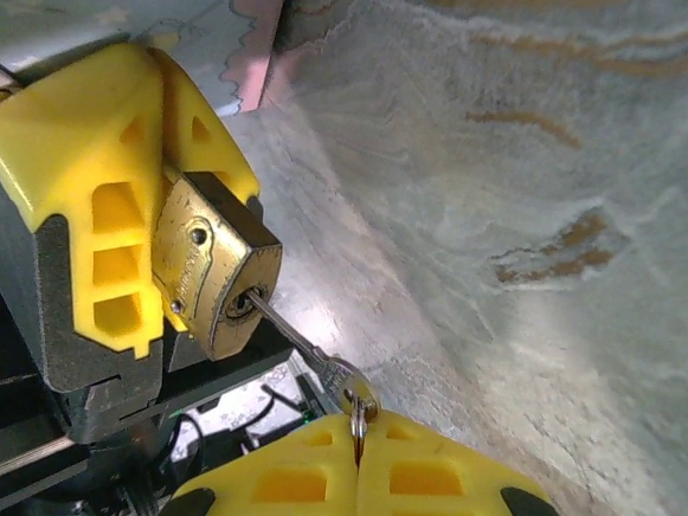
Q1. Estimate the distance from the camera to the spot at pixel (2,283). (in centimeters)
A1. 10.2 cm

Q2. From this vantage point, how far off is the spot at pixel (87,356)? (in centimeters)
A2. 9.9 cm

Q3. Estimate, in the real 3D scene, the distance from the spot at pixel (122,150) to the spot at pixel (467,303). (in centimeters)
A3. 7.2 cm

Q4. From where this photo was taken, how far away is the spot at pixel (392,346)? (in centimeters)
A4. 13.2 cm

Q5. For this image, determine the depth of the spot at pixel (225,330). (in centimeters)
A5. 9.5 cm

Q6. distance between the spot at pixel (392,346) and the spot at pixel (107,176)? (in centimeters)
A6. 8.4 cm

